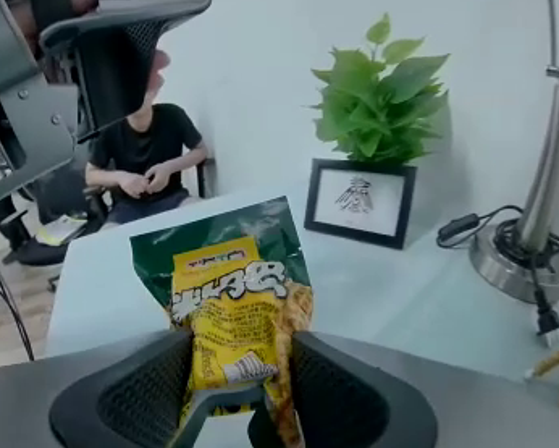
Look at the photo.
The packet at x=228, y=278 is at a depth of 110 millimeters.
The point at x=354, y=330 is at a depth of 222 millimeters.
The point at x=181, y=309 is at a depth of 105 millimeters.
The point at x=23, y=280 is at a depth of 1308 millimeters.
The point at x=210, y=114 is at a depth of 1078 millimeters.
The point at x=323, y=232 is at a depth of 380 millimeters.
